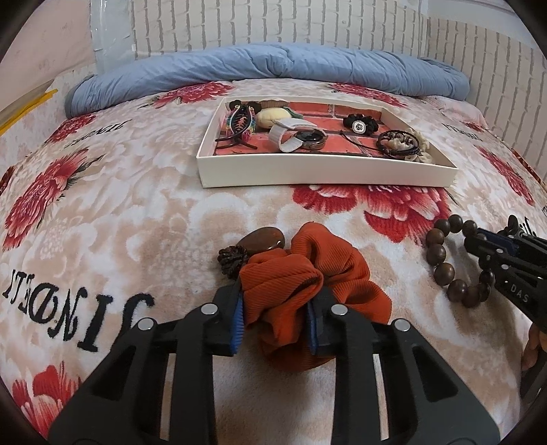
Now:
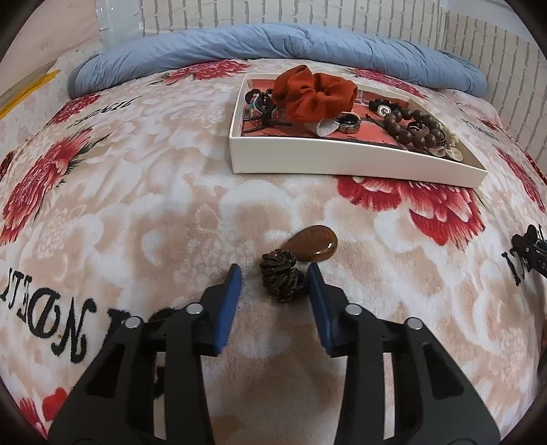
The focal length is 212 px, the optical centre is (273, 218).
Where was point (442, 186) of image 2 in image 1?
[407, 188]
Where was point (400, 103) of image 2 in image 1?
[373, 114]
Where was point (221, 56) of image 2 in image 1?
[207, 78]
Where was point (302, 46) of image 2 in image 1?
[284, 65]
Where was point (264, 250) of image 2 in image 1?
[221, 247]
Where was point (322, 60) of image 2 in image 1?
[303, 77]
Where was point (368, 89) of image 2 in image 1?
[340, 102]
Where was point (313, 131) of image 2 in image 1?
[278, 148]
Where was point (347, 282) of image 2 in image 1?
hidden
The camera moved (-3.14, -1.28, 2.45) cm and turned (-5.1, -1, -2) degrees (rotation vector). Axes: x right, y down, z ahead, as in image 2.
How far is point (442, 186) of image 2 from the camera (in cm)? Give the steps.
Match in image 1: (407, 188)
Lens distortion: too large to triangulate
Depth by eye: about 19.1 cm
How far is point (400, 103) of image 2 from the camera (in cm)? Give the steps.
Match in image 1: (373, 114)
Lens distortion: too large to triangulate
Depth by eye: about 32.6 cm
